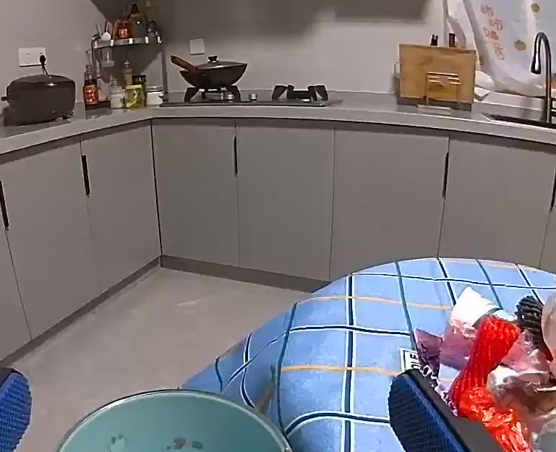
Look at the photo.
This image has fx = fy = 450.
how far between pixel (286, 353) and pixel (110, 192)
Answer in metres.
Just about 1.399 metres.
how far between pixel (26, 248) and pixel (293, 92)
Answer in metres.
Just about 1.261 metres.
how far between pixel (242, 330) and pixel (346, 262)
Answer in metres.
Just about 0.502 metres.
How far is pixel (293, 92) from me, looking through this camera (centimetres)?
Estimated at 189.7 centimetres.
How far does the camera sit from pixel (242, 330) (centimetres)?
Close to 163.9 centimetres.
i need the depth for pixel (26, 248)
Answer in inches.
Around 51.1 inches.
